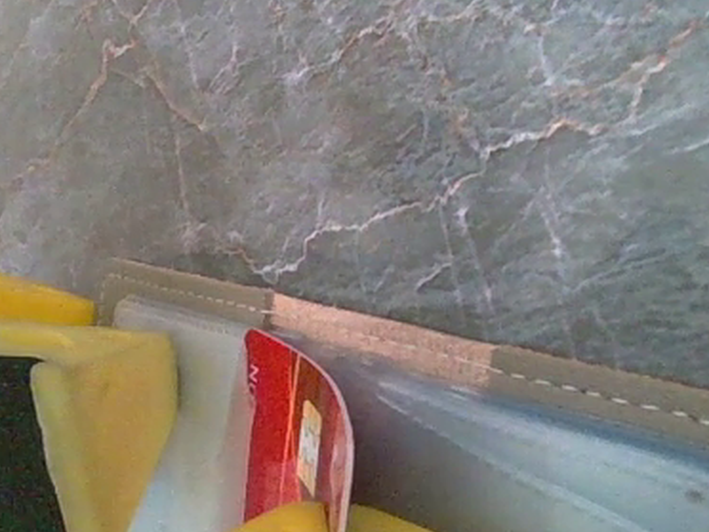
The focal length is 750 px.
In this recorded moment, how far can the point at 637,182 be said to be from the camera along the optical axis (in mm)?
80

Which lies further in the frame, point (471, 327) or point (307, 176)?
point (307, 176)

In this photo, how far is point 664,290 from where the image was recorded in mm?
78

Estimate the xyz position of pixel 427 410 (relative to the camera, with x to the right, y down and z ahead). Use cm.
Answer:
(1.0, 1.9, 10.0)

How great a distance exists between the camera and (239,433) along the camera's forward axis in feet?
0.409

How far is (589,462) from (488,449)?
0.044ft

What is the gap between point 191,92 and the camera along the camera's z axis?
0.460ft

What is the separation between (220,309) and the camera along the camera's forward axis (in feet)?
0.437

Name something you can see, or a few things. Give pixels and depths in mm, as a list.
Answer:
- red credit card (294, 429): 109 mm

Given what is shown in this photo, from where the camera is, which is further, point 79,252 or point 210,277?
point 79,252

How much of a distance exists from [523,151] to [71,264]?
0.124 metres

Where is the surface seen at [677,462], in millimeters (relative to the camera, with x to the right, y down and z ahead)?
(33, 20, 77)

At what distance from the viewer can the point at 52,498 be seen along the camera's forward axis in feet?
0.325

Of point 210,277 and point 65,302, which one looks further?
point 65,302

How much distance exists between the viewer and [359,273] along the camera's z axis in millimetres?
109

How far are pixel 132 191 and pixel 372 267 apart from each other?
0.235ft

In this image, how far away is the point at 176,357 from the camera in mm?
140

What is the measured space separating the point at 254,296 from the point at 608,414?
2.52 inches
